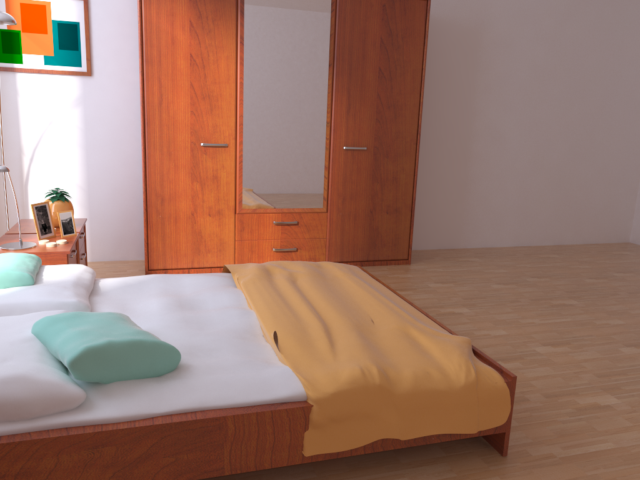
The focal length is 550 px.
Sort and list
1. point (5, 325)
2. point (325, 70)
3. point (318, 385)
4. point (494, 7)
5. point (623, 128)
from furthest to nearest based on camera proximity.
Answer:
1. point (623, 128)
2. point (494, 7)
3. point (325, 70)
4. point (5, 325)
5. point (318, 385)

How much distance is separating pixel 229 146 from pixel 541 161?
117 inches

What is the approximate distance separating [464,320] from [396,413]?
1596 mm

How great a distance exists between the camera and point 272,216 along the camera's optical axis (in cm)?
399

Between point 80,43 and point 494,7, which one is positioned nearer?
point 80,43

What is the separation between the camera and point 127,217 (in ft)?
13.5

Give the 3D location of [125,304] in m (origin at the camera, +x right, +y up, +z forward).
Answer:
(-0.82, -0.27, 2.35)

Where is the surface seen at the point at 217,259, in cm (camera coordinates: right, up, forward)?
(-73, -14, 394)

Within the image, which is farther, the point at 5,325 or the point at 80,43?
the point at 80,43

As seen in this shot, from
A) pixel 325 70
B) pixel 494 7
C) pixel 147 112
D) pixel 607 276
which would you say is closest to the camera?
pixel 147 112

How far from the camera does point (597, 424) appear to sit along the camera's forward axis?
212 cm

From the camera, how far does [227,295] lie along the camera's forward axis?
8.04 feet

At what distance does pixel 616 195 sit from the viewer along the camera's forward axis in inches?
216

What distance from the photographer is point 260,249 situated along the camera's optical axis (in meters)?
4.02

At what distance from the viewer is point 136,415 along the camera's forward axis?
150 cm

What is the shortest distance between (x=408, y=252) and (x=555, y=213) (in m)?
1.83

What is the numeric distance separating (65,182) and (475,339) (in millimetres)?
2978

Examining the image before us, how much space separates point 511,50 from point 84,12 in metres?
3.41

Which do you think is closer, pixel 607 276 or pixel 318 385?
pixel 318 385

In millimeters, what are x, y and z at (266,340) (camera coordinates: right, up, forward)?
(-199, -373, 2061)

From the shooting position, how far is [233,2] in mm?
3600

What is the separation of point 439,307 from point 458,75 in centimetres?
226

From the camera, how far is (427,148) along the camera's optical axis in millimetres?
4750
